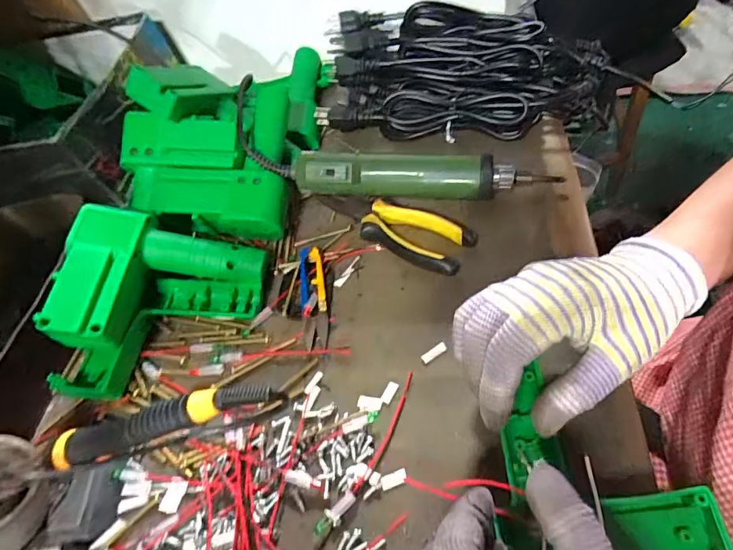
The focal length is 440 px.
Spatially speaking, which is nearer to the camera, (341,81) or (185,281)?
(185,281)

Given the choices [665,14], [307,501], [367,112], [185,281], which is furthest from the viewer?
[665,14]

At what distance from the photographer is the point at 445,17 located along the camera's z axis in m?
0.484

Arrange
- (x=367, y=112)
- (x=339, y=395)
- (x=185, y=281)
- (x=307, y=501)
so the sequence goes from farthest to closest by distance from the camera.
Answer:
(x=367, y=112) > (x=185, y=281) > (x=339, y=395) > (x=307, y=501)

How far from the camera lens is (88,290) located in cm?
36.3

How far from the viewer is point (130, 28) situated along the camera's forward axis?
21.51 inches

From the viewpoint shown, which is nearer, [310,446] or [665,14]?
[310,446]

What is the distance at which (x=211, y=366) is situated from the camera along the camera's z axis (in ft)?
1.253

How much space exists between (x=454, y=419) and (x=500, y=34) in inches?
16.29

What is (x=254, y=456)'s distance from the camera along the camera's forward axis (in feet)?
1.068

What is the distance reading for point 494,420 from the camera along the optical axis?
0.236 metres

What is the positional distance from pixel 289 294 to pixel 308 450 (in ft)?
0.458

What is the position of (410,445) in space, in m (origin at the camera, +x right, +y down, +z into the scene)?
(0.032, 0.120, 0.308)

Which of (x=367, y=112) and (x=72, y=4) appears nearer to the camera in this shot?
(x=367, y=112)

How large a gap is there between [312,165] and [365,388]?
20.7 centimetres

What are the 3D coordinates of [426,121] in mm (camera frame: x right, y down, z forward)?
(66, -166, 472)

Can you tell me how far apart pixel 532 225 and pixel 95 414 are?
40.3 centimetres

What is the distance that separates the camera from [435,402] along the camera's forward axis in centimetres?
31.8

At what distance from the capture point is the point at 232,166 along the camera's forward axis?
428 mm

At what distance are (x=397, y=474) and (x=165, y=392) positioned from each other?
20.6 centimetres

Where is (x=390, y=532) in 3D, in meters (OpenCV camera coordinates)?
(0.016, 0.163, 0.279)

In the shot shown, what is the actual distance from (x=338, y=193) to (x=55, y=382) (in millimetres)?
278

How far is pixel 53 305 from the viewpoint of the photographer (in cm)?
35.2
